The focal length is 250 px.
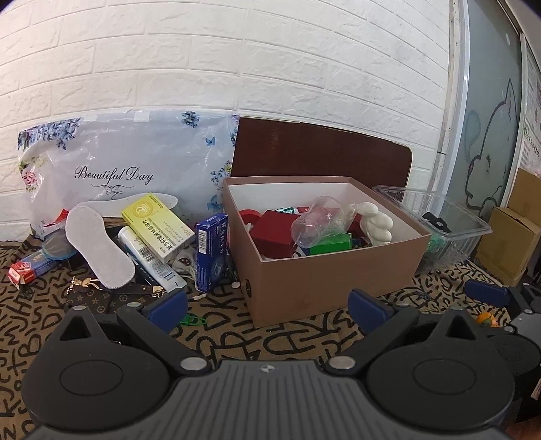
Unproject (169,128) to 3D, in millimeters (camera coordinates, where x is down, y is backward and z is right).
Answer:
(-185, -409, -177)

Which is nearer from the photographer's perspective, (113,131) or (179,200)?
(113,131)

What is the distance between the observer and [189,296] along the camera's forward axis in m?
0.35

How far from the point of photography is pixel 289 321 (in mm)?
339

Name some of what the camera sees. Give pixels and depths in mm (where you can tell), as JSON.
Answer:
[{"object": "dark brown board", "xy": [321, 152], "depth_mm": 524}, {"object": "white insole", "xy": [96, 248], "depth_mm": 320}, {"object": "blue box", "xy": [211, 255], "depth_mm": 344}, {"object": "yellow box", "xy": [157, 226], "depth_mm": 365}, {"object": "clear plastic cup", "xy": [316, 222]}, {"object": "white tube", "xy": [152, 259], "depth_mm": 356}]

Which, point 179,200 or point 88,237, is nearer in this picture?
point 88,237

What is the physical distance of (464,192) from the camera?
82.4 centimetres

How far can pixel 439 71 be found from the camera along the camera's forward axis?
0.56 m

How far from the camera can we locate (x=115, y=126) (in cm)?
37.4

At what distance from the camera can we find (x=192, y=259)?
381 mm

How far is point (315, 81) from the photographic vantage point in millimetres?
481

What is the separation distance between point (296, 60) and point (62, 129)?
1.639ft

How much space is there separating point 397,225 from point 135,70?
58.1cm

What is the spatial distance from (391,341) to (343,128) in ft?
1.91

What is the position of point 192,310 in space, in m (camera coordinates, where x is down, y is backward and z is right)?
(0.114, -0.330, -0.105)

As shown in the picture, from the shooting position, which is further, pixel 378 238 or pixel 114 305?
pixel 378 238

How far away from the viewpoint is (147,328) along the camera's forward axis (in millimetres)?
76

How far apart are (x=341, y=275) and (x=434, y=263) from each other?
28.9cm
